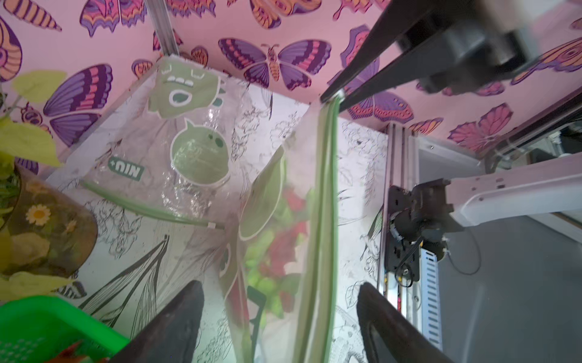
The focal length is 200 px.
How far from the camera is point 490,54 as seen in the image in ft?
0.389

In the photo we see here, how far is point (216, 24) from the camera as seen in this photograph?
1.840ft

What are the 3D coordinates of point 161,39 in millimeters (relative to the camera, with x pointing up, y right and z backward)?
(394, -366, -620)

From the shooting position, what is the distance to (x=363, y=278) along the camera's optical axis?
1.379ft

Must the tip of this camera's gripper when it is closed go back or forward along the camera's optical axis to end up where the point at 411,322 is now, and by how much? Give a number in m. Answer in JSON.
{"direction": "back", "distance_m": 0.024}

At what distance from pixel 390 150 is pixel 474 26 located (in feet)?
1.674

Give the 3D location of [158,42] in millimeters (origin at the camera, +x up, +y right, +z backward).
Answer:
(386, -375, -622)

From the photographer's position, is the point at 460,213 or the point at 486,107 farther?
the point at 486,107

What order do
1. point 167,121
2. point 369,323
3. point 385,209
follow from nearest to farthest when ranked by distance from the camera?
point 369,323, point 167,121, point 385,209

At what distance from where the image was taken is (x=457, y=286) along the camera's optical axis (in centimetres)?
44.0

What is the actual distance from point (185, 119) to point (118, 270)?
28.2 centimetres

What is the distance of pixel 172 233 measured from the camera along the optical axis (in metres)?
0.405

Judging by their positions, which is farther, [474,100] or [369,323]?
[474,100]

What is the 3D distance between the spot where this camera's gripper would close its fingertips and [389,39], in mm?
148

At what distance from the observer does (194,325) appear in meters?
0.089

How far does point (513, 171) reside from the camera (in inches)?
11.48

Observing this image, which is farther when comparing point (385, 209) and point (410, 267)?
point (385, 209)

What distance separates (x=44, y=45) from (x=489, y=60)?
2.119ft

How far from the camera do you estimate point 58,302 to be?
0.259m

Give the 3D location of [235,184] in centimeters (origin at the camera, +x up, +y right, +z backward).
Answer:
(-1.5, -10.6, -47.1)

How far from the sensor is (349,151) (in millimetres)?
559

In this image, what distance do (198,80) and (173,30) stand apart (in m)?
0.341

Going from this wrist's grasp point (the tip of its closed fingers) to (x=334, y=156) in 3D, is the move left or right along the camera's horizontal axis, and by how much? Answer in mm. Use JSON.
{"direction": "right", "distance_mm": 34}

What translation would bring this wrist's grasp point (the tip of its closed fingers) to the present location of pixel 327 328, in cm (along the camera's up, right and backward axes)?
(-1.8, 2.2, -0.3)

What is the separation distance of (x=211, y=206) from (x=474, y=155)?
762mm

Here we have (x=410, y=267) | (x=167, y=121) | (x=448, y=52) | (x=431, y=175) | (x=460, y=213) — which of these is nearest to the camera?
(x=448, y=52)

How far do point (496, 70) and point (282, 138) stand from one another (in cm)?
44.7
